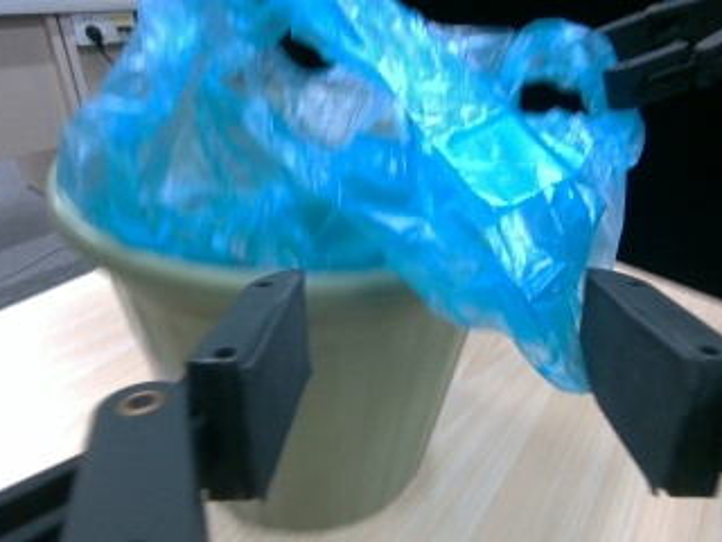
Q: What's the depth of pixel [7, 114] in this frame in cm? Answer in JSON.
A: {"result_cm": 138.4}
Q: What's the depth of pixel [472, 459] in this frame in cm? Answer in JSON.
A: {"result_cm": 33.5}
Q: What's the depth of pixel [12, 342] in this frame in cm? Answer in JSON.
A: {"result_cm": 40.8}
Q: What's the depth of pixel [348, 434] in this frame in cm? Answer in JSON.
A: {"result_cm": 23.2}
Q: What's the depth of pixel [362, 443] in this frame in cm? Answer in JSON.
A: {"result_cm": 24.1}
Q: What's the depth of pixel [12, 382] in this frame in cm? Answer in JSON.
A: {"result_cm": 37.5}
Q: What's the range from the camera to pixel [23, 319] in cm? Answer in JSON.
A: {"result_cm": 43.0}
